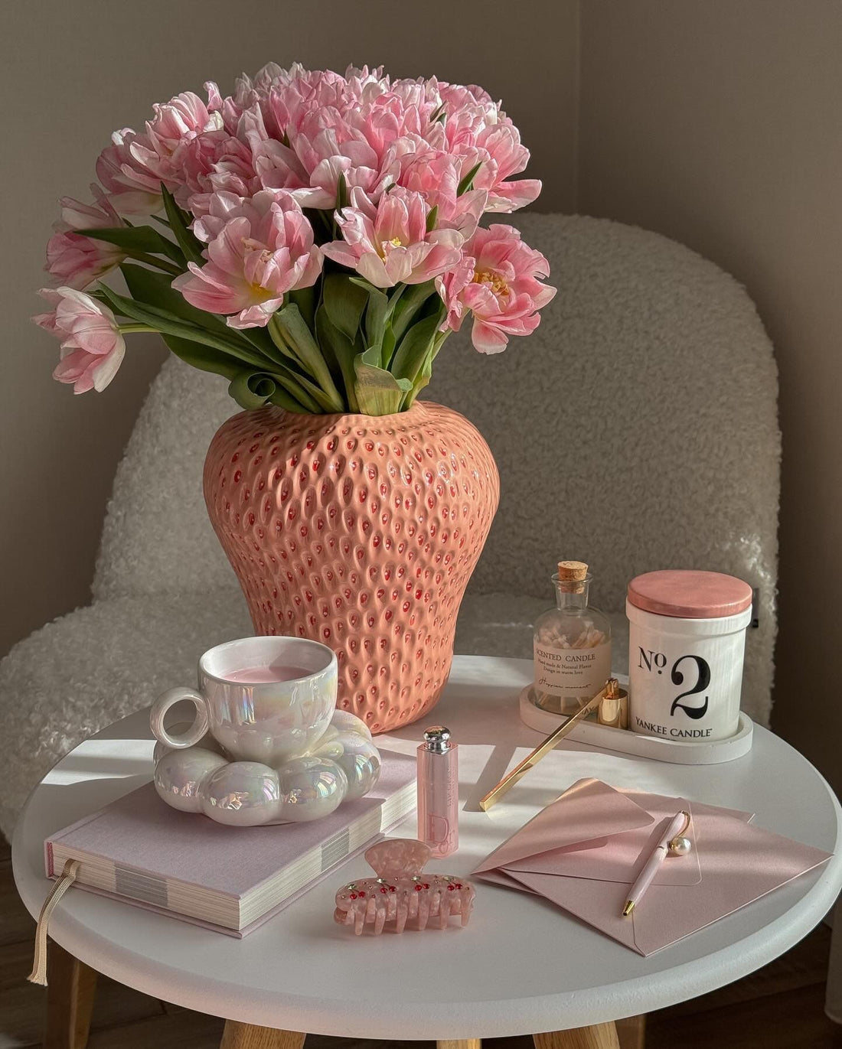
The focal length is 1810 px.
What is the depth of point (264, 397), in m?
1.352
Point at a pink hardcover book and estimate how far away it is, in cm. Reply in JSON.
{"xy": [220, 854], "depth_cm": 115.8}
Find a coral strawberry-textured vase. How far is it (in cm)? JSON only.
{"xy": [356, 540], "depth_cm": 132.2}
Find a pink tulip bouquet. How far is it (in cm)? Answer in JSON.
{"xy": [299, 240], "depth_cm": 120.6}
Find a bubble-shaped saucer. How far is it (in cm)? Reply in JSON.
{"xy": [265, 783], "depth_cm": 118.4}
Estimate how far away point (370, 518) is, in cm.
131.7
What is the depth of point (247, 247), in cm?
120.7
